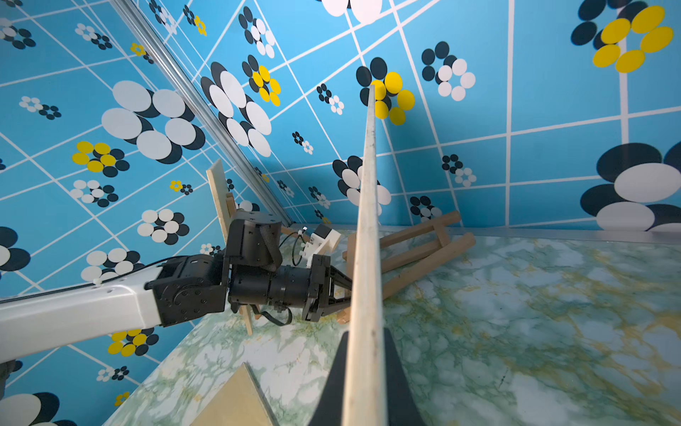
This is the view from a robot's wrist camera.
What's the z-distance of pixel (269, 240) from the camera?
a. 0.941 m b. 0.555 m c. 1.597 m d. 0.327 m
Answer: d
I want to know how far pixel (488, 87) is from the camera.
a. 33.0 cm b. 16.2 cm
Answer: a
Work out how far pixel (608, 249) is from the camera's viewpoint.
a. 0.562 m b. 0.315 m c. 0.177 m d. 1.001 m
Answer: b
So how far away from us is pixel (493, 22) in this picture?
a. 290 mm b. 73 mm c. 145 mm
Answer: a
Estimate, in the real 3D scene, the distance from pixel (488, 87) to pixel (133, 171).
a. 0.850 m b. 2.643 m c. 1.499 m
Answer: a
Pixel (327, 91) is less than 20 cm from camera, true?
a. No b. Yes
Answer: a
